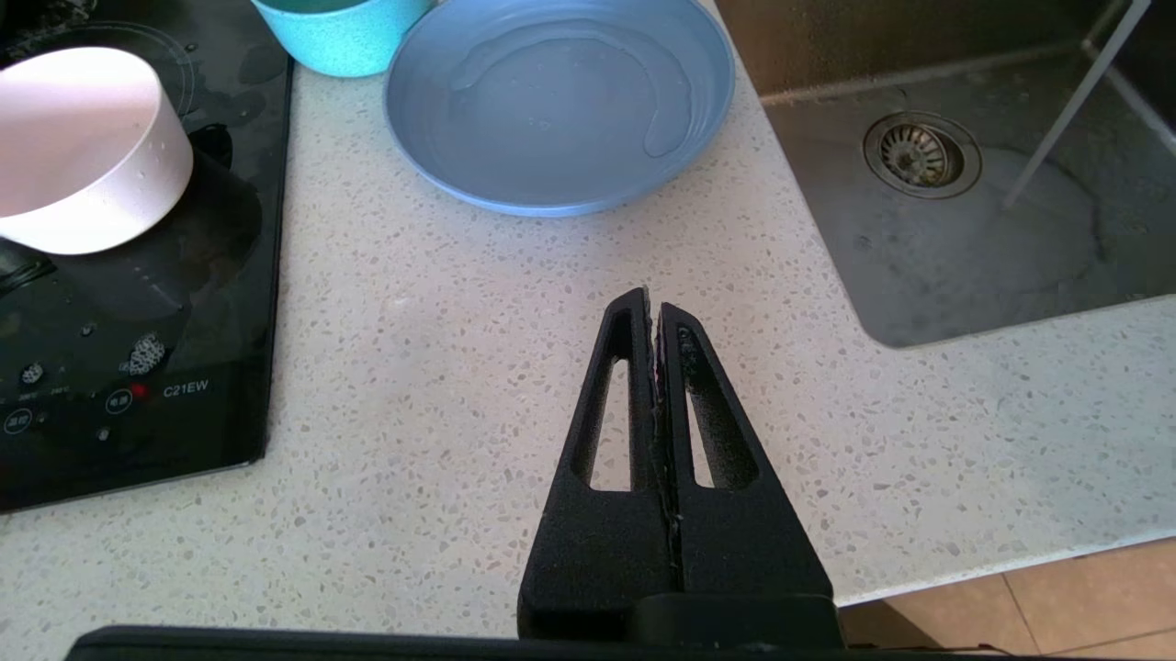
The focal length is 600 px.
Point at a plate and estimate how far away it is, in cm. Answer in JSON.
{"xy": [561, 102], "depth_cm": 38.3}
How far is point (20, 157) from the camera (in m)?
0.356
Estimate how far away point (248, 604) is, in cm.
25.0
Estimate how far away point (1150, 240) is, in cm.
55.8
